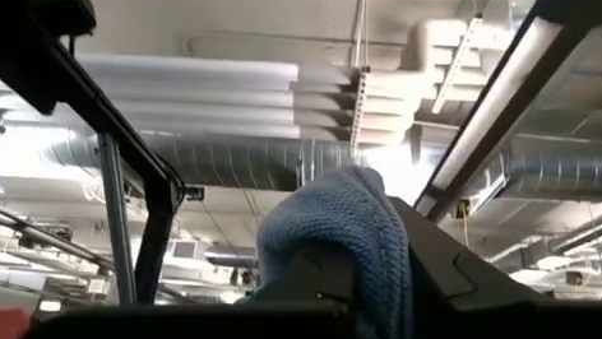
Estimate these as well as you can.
Q: Tell me the distance from the camera to point <371, 232>. Round it. Use a full sentence.
A: Point <371, 232> sits 7 centimetres from the camera.
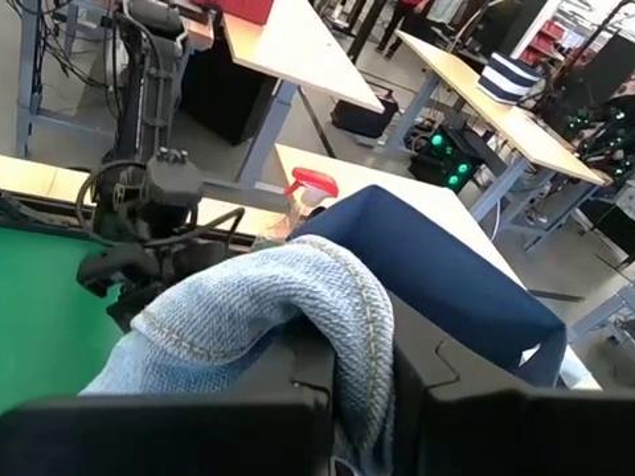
Q: Tell me the distance from the camera to point <44, 132>. Round it. Use a full sentence.
A: Point <44, 132> sits 203 centimetres from the camera.
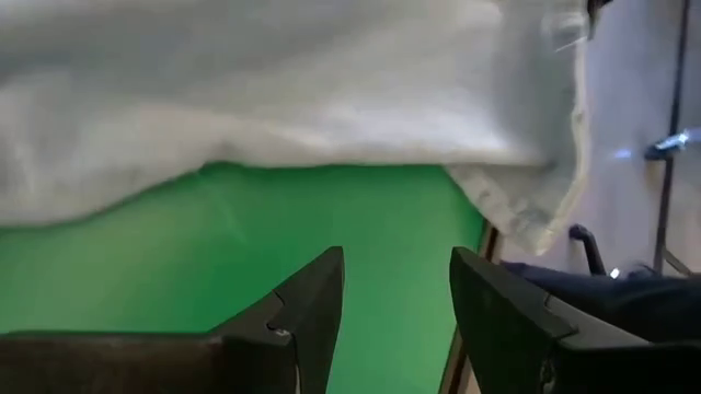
Q: Tell me the distance from the camera to point <469, 203>. Round it. Use a full sentence.
A: Point <469, 203> sits 24 centimetres from the camera.
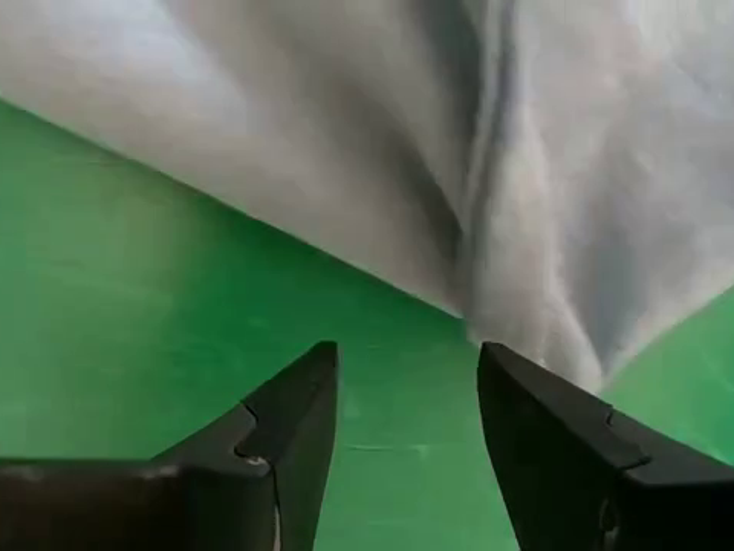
Q: Tell me the distance from the camera to point <193, 268>. Round it. Use a full sentence.
A: Point <193, 268> sits 13 centimetres from the camera.
